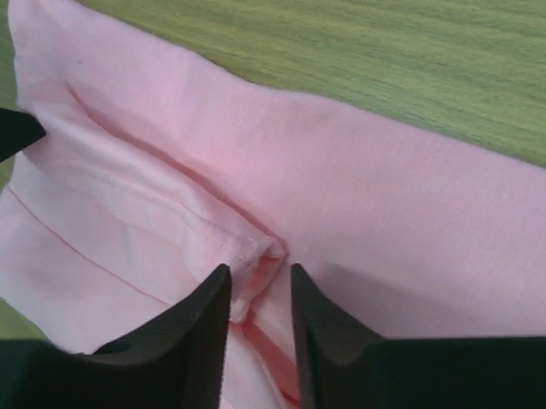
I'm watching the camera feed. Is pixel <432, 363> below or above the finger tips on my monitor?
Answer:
below
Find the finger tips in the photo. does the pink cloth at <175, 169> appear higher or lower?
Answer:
higher
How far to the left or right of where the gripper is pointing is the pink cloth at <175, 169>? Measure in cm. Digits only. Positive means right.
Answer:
-4.2
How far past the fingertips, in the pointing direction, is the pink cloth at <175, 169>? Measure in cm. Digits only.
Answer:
6.3
